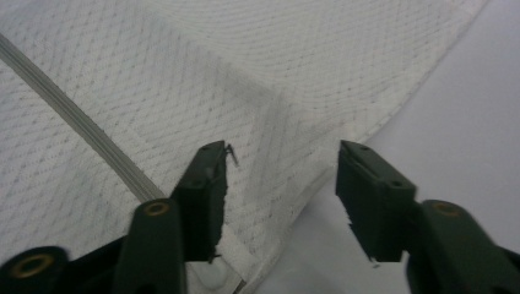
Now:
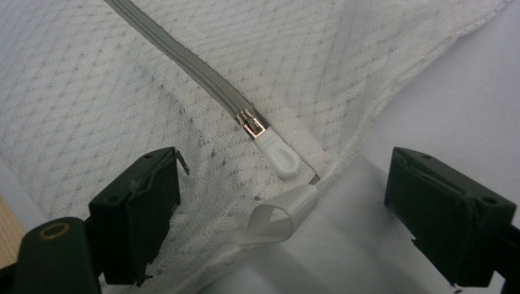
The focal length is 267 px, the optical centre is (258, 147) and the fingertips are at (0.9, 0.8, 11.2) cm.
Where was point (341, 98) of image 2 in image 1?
[266, 199]
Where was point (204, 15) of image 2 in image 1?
[143, 117]
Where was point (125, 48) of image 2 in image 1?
[67, 154]
